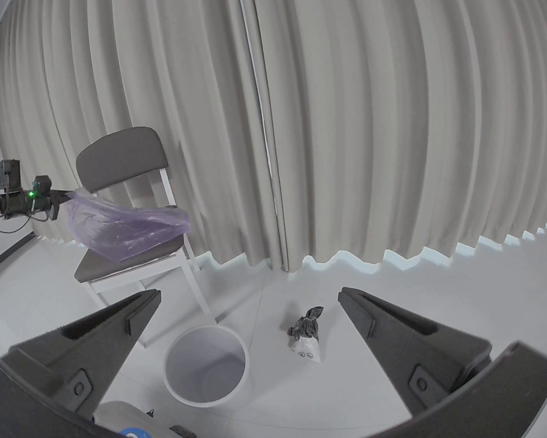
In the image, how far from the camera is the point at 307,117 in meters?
0.665

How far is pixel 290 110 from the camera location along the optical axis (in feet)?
2.042

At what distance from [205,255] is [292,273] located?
552 millimetres

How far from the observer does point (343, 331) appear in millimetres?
674

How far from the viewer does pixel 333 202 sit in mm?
809

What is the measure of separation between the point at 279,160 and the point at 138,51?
827 millimetres

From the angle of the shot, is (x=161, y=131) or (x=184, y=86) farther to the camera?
(x=161, y=131)

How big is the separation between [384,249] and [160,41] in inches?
51.81

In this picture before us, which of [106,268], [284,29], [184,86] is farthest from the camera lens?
[184,86]

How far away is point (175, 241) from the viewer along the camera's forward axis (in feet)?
1.734

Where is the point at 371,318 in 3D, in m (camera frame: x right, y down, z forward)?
(0.041, 0.041, 0.074)

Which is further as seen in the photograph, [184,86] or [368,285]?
[368,285]

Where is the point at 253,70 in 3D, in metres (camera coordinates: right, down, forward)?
(-0.053, -0.497, 0.540)

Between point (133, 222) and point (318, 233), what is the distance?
73.5 cm

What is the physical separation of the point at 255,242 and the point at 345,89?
2.508 ft

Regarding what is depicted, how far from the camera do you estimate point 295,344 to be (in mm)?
614

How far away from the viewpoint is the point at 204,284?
3.123ft

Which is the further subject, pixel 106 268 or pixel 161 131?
pixel 161 131

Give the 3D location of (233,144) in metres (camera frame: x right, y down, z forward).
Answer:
(-0.150, -0.287, 0.706)

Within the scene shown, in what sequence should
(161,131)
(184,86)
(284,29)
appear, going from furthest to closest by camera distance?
(161,131) > (184,86) > (284,29)

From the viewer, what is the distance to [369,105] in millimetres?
592

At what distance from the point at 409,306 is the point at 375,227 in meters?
0.363

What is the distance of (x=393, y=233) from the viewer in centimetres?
85.8
